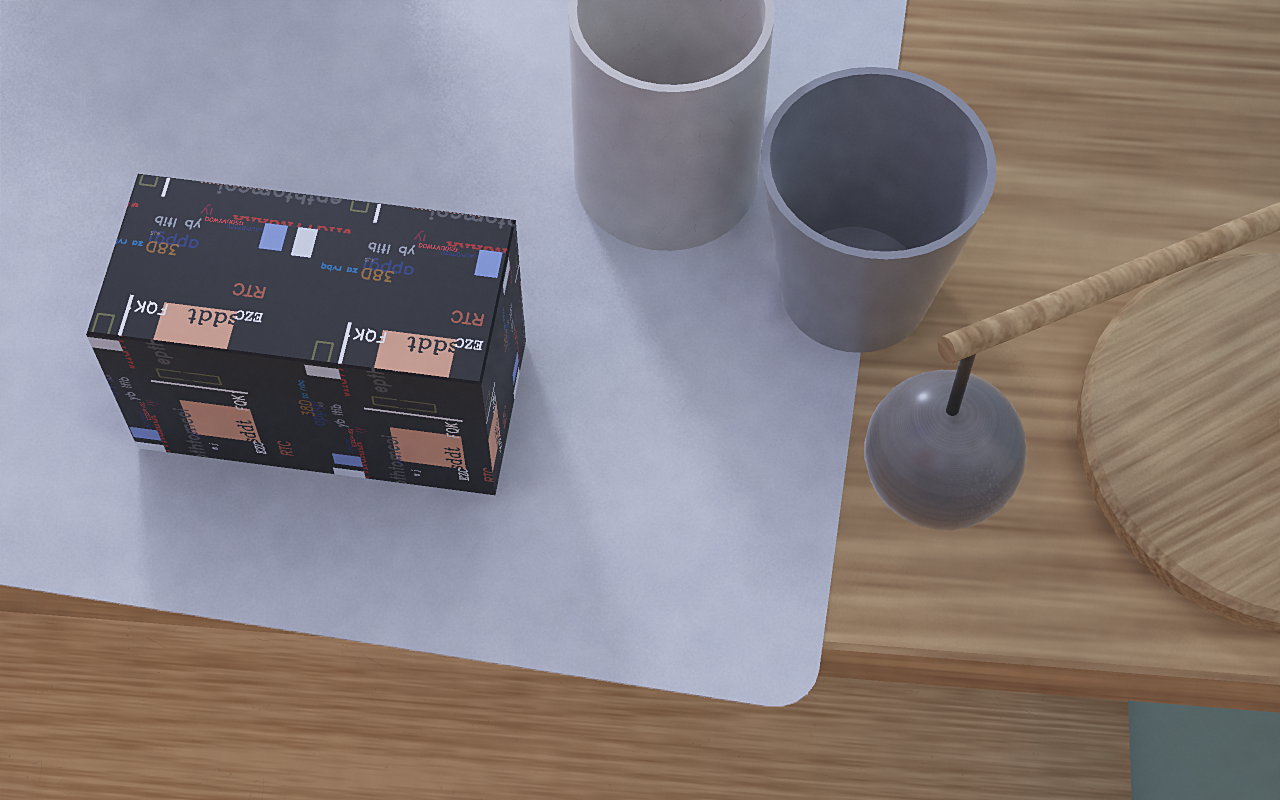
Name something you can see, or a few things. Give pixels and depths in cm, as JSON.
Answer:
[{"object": "ball", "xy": [945, 451], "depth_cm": 51.8}, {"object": "cup", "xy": [871, 195], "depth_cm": 74.4}]

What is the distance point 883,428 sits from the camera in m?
0.529

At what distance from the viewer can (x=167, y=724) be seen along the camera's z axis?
153.0 cm

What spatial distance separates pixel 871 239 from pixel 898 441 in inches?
9.57

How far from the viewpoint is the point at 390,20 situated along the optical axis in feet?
2.657

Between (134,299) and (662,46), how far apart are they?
22.5cm

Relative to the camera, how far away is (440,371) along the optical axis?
25.17 inches

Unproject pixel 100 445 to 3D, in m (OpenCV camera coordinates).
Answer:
(-0.191, 0.016, 0.716)

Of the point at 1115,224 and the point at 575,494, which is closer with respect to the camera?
the point at 575,494

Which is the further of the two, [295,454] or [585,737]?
[585,737]

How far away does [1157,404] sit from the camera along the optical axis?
2.336ft

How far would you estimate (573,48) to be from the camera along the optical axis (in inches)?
27.22

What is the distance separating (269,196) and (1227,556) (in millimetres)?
343

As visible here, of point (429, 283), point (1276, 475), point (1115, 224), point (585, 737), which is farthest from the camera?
point (585, 737)

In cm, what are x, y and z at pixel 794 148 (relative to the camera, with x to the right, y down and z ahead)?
(5.4, -8.8, 70.8)

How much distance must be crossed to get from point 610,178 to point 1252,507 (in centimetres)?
25.2

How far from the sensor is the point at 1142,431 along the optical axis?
0.707 metres

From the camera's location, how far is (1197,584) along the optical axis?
2.231ft
